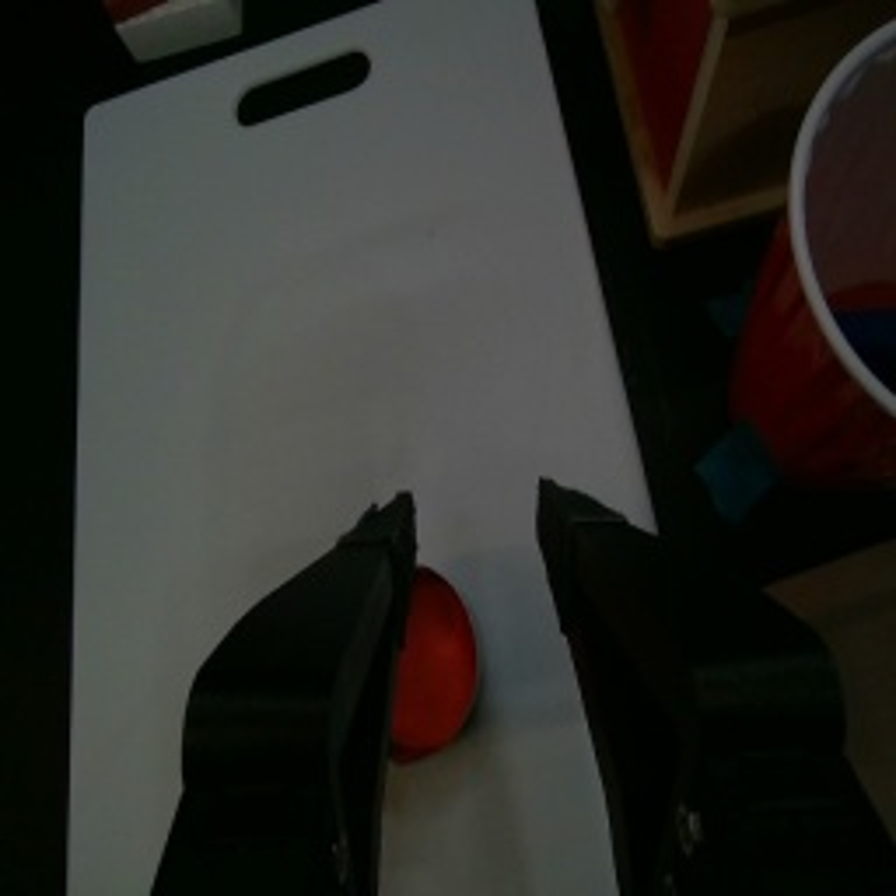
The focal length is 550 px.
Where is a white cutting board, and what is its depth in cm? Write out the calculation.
Position in the image: (299, 323)
Edge pixels: (78, 448), (635, 448)
Size in the image = 635 - 78 = 557 px
Actual size ≈ 26.1 cm
Depth = focal length * actual size / size in the image = 550 * 26.1 / 557 = 25.8 cm
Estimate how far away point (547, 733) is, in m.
0.20
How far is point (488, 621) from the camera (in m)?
0.22
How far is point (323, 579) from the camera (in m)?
0.10
